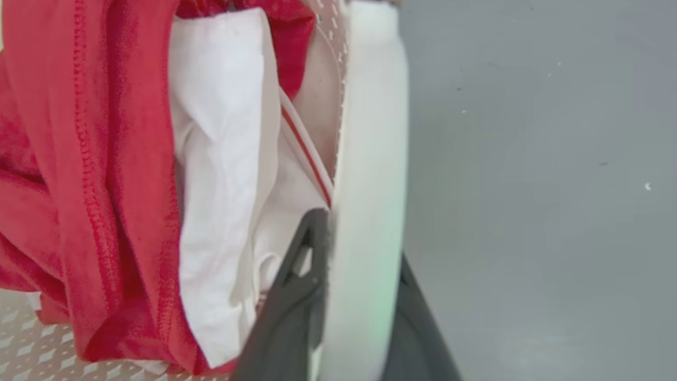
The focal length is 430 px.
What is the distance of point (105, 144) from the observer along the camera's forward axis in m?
0.159

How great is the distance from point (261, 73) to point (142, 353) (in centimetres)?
13.0

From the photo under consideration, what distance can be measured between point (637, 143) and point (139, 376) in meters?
0.282

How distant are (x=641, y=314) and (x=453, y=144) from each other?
14.8 centimetres

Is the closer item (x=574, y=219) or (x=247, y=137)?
(x=247, y=137)

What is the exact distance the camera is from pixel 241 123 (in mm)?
164

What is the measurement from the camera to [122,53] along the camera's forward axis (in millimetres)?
158

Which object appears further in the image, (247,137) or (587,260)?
(587,260)

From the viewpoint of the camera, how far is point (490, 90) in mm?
239

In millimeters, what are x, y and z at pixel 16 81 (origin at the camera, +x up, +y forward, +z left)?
(43, 163, 125)

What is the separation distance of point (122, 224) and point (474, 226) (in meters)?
0.185

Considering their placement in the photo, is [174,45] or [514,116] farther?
[514,116]

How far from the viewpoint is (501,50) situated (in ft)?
0.770

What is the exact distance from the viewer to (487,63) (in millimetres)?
237

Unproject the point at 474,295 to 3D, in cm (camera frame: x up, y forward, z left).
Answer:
(-6.3, 25.8, -8.1)

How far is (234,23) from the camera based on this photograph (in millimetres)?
163

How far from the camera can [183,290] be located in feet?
0.546

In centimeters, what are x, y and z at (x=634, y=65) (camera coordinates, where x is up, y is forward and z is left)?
(6.6, 22.6, -15.7)

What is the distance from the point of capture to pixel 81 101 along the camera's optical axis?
0.151 meters

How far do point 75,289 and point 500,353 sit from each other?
23.2cm

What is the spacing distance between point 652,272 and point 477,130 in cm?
12.9
